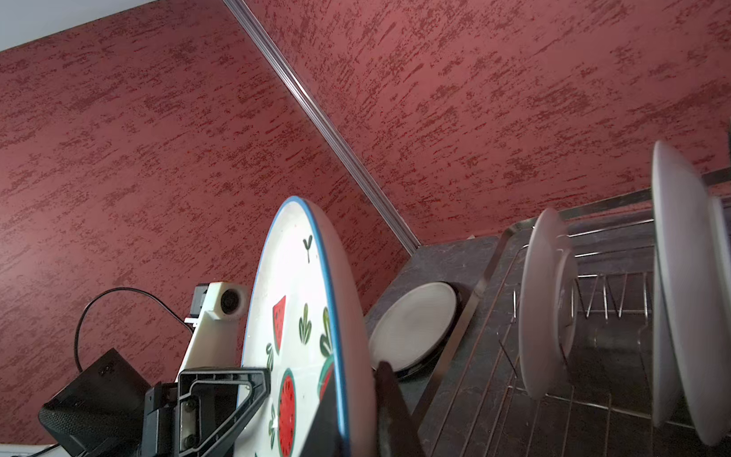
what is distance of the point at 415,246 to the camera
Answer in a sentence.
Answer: In this image, the depth of the point at 415,246 is roughly 97.6 centimeters.
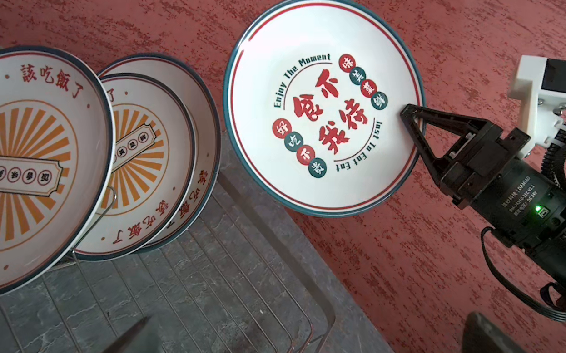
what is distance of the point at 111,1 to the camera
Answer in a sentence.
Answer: In this image, the depth of the point at 111,1 is roughly 49.0 centimeters.
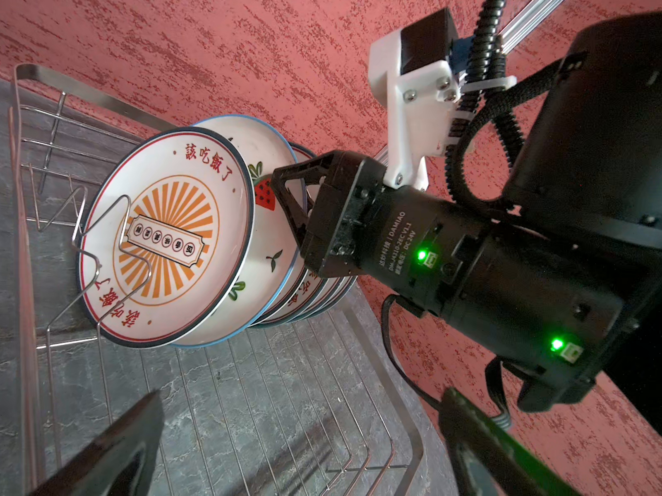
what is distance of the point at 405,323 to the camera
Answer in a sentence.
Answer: In this image, the depth of the point at 405,323 is roughly 73.7 centimeters.
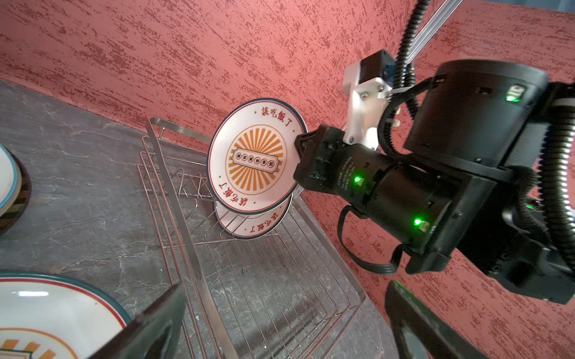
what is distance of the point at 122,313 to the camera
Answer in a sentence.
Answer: In this image, the depth of the point at 122,313 is roughly 19.6 centimeters.
